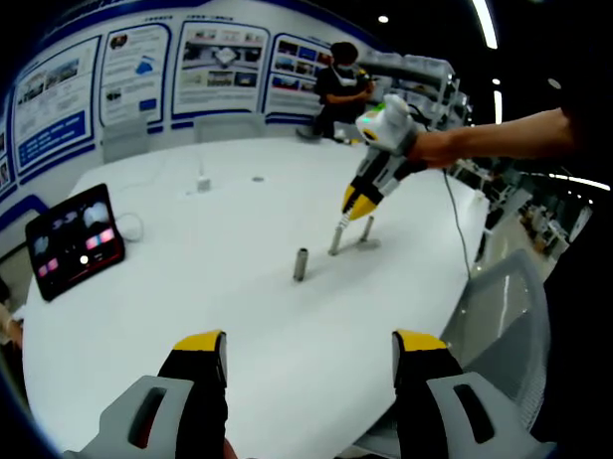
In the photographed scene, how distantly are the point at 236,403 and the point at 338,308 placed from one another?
0.190 m

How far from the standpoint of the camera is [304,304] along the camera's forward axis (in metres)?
0.283

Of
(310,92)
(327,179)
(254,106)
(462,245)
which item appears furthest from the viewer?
(310,92)

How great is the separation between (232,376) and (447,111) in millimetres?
3481

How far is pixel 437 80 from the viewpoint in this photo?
1658mm

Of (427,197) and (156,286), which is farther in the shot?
(427,197)

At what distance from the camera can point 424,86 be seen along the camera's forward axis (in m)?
2.582

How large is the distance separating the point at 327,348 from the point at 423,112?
2724mm

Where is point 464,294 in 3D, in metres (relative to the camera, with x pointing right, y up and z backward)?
(0.359, -0.145, -0.364)

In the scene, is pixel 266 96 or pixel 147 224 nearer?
pixel 147 224

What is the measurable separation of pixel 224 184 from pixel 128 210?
0.279 m

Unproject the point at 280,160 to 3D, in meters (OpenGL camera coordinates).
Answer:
(-0.105, 0.276, -0.806)

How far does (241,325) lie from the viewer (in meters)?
0.238

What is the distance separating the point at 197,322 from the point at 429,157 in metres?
0.403

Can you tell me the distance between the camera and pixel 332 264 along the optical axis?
0.361 m

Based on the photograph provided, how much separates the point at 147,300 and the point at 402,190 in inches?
33.89

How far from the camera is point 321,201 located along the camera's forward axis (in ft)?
1.834

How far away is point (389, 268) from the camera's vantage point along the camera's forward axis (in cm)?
37.4

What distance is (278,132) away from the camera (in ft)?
7.974

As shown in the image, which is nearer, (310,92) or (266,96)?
(266,96)

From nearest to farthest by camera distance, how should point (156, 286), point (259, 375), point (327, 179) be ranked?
point (259, 375) → point (156, 286) → point (327, 179)

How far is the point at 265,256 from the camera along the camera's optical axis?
0.350 meters

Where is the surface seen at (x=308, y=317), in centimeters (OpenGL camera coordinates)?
(0.3, -11.8, -26.7)
